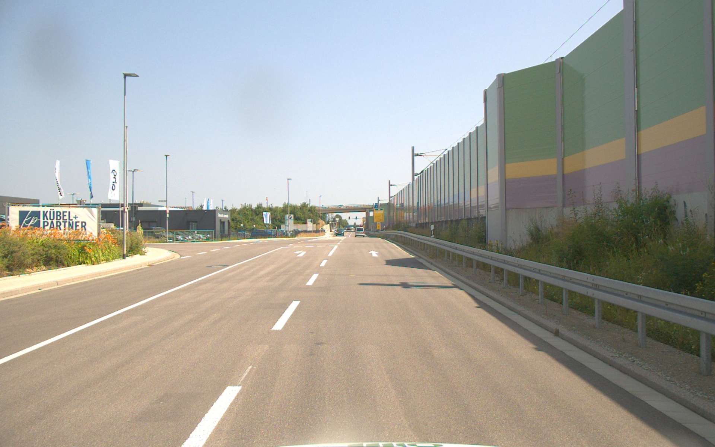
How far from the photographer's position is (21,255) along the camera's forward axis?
59.0 feet

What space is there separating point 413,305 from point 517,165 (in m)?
10.9

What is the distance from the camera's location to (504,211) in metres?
21.2

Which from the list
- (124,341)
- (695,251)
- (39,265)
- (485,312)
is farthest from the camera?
(39,265)

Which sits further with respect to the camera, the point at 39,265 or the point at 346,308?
the point at 39,265

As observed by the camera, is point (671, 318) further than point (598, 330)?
No

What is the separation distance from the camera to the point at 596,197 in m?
16.3

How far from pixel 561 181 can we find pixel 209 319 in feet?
43.5

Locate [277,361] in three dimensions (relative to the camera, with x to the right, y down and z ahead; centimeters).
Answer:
(-97, 151, 675)

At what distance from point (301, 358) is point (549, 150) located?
15015 millimetres

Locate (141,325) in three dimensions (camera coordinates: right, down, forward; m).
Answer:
(-3.46, 1.57, 9.36)

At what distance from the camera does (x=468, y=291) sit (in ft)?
46.1

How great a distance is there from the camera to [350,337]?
806 centimetres

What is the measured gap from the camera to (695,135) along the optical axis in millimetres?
11589

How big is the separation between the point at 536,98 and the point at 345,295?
11.0m

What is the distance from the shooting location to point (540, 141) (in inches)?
789

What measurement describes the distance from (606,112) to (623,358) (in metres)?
10.7

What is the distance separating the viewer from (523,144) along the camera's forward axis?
67.5ft

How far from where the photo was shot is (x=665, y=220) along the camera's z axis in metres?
12.6

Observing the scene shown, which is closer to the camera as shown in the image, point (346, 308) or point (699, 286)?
point (699, 286)

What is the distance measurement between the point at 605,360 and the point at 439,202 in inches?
1548

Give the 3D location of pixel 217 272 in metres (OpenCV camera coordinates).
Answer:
(-4.72, 1.62, 19.43)

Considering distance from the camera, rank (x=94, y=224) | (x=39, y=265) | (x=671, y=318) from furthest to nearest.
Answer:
(x=94, y=224) > (x=39, y=265) > (x=671, y=318)
